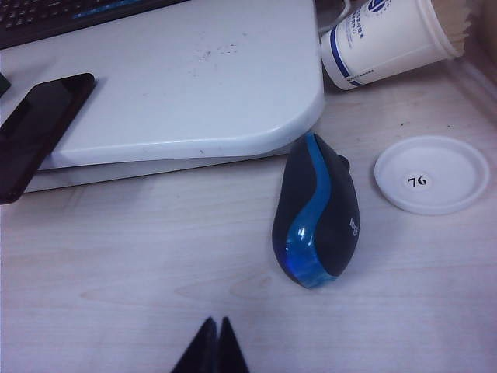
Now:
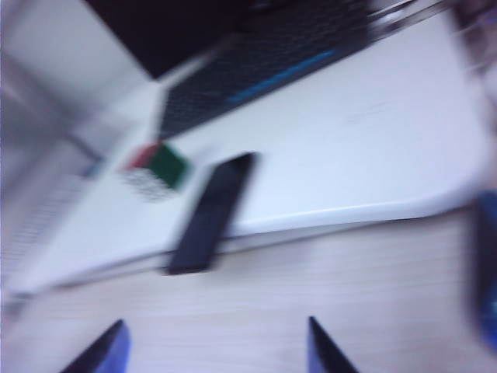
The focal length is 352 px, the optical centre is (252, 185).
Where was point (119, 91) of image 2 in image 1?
out of view
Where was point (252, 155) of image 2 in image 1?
[89, 78]
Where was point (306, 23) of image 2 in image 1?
out of view
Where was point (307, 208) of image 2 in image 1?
[140, 139]
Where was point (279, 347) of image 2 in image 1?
[93, 287]
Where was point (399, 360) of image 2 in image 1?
[211, 290]
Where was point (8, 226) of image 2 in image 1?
out of view
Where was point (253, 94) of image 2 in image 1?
[103, 14]
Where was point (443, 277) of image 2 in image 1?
[263, 214]
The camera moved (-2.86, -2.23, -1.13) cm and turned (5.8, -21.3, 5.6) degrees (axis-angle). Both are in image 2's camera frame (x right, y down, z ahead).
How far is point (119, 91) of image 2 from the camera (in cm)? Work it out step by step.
In image 1: out of view, so can't triangulate
Estimated depth ≈ 88.1 cm
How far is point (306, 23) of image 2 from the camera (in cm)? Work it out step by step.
In image 1: out of view, so can't triangulate
Estimated depth ≈ 51.6 cm
